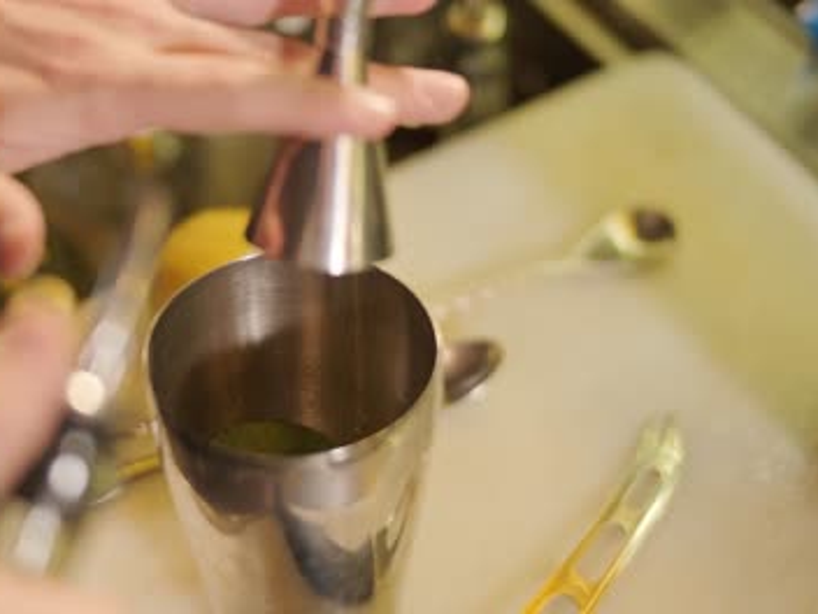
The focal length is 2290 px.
longest dimension the metal rim of shaker at <298, 457>

3.2 inches

Which is nearer to us in this shot, the lemon or the metal rim of shaker at <298, 457>?

the metal rim of shaker

